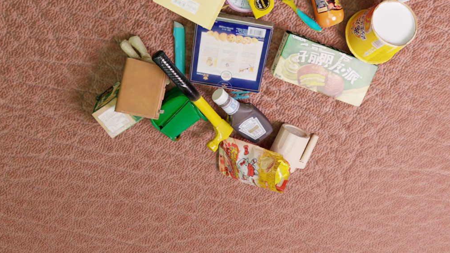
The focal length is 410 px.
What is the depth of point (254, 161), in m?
1.020
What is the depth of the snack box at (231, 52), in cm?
99.8
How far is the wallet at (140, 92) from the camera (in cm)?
97.4
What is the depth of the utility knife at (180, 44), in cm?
103.0
